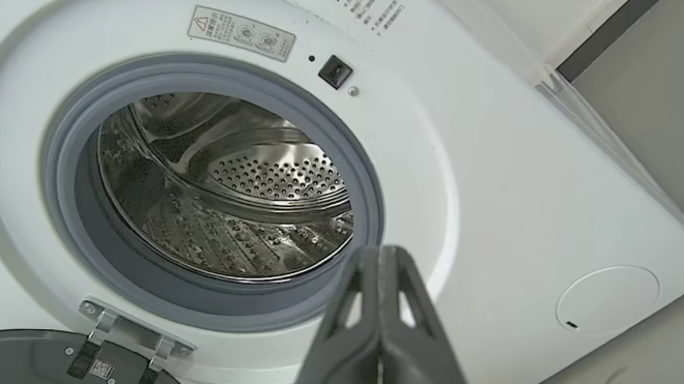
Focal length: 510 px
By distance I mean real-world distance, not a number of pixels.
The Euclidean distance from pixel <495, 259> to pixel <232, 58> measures 12.5 inches.
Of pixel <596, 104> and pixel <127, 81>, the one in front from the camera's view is pixel <127, 81>.
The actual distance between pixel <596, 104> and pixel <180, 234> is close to 30.3 inches.
